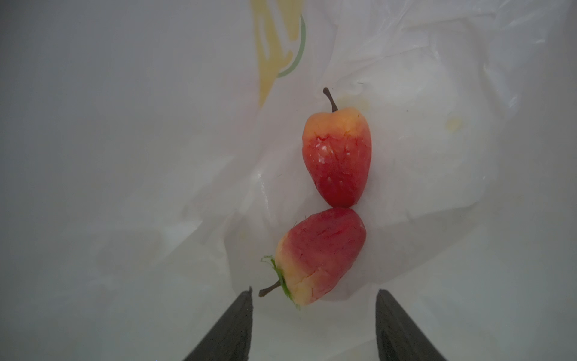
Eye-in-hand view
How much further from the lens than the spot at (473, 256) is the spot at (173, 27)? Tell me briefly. About 15.1 centimeters.
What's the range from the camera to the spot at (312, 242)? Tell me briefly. It's roughly 14.4 centimeters from the lens.
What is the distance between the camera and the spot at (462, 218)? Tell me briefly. I'd estimate 15.0 centimeters.
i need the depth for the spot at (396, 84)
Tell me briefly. About 18.3 centimeters from the camera.
